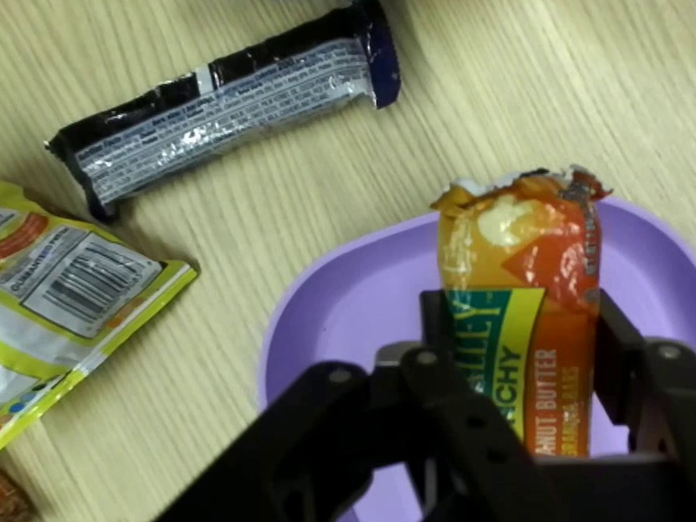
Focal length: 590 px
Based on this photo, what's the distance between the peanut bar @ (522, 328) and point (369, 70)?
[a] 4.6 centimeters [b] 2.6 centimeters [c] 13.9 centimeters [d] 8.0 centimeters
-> c
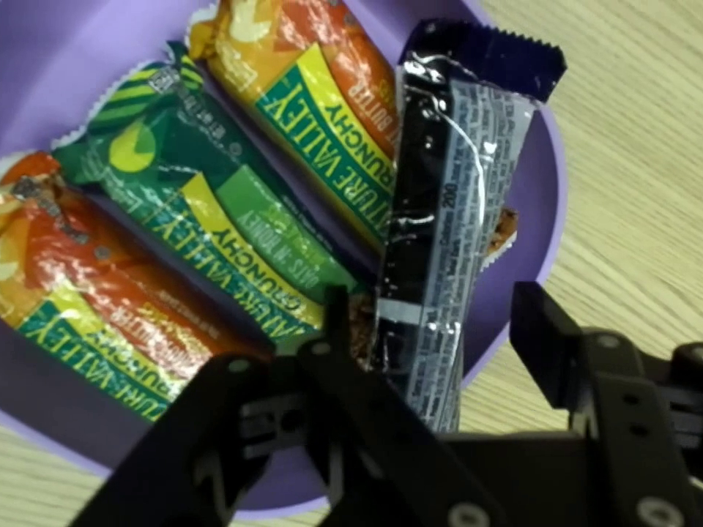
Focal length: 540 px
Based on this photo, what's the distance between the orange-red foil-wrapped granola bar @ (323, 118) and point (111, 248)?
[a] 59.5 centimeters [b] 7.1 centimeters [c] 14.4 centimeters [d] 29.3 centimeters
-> b
